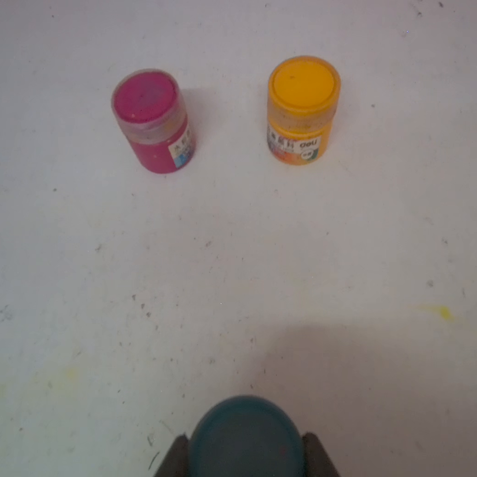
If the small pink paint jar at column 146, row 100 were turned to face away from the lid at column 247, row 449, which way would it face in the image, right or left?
left

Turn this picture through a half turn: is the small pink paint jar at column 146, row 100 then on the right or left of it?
right

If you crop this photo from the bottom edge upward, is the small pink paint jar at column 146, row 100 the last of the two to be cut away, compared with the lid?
yes

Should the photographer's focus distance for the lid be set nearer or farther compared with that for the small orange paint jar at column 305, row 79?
nearer

